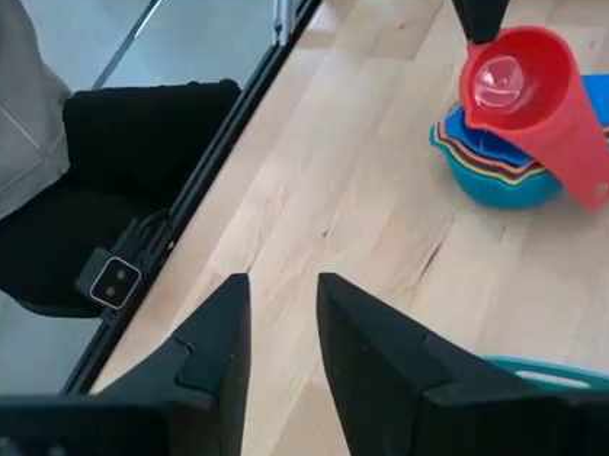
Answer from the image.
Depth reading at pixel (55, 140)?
About 67.6 centimetres from the camera.
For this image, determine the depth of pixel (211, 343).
Looks like 7.0 centimetres.
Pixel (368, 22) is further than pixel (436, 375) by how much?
By about 43.2 centimetres.
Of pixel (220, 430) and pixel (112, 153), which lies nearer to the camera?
Pixel (220, 430) is nearer the lens.
